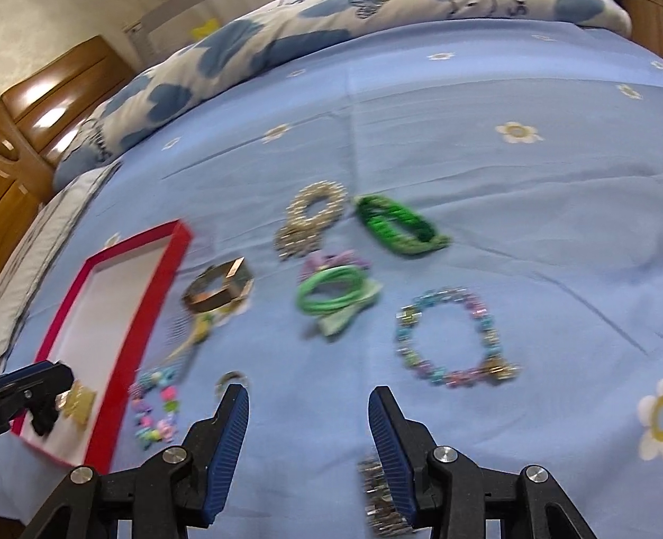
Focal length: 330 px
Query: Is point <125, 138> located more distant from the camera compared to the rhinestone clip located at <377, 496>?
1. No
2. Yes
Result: 2
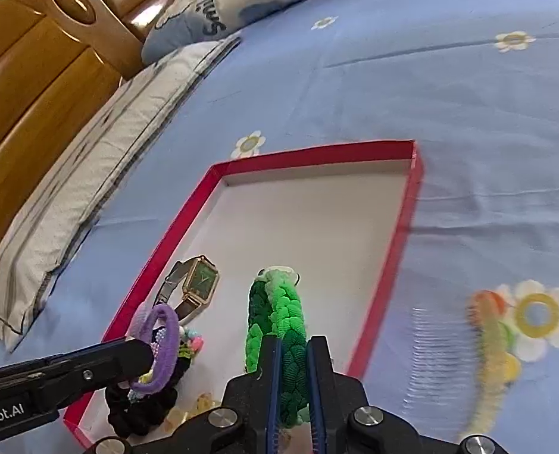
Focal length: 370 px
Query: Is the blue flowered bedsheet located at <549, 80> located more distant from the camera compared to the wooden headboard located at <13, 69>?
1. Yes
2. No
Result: 2
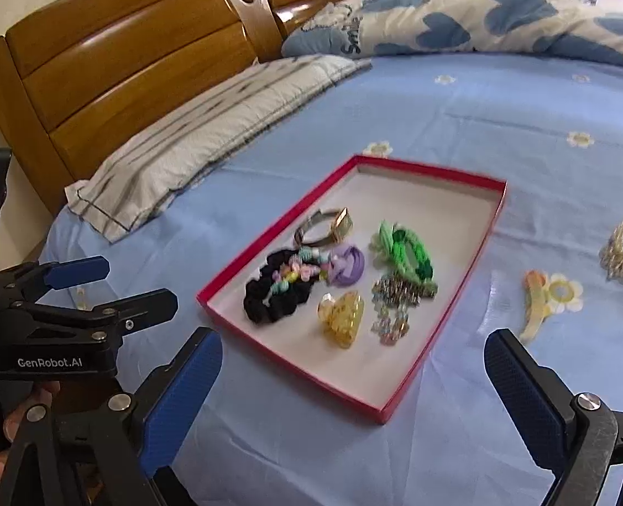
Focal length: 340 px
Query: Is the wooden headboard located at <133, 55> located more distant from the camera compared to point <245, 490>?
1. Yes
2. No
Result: 1
